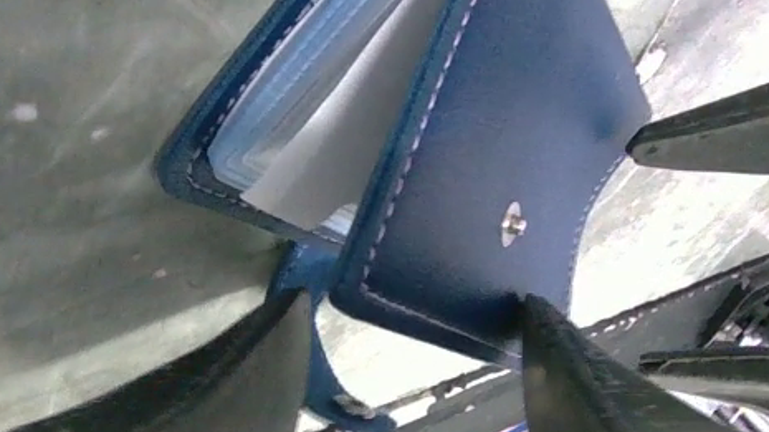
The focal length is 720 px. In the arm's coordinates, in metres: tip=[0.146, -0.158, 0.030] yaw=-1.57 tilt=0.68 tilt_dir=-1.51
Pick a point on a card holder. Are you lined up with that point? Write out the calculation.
Card holder: pixel (417, 115)
Going straight down, the gripper lands at: (347, 235)
Gap right in the image ≈ -0.004 m
Gap up in the image ≈ 0.058 m
Image right, in the arm's axes = (cos(yaw), sin(yaw)) = (cos(-1.57), sin(-1.57)) = (0.001, -1.000)
Image up, in the arm's axes = (-sin(yaw), cos(yaw)) = (1.000, 0.001)
Move = gap right · image right + gap up · image up = -0.004 · (0.001, -1.000) + 0.058 · (1.000, 0.001) = (0.058, 0.004) m
New position = tip + move = (0.146, -0.158) + (0.058, 0.004) = (0.204, -0.154) m
Distance to move = √(0.058² + 0.004²) = 0.058 m
Lined up (within 0.02 m)? 0.058 ≥ 0.02, so no
